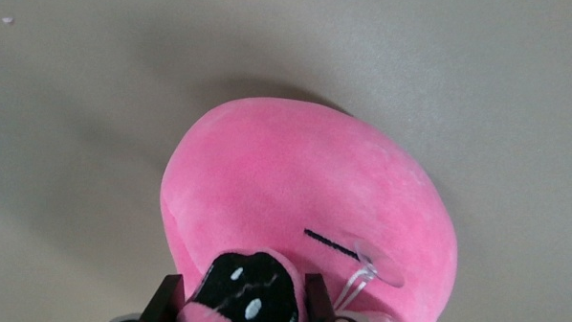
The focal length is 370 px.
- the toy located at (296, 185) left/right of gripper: right
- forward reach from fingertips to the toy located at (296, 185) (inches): 1.0
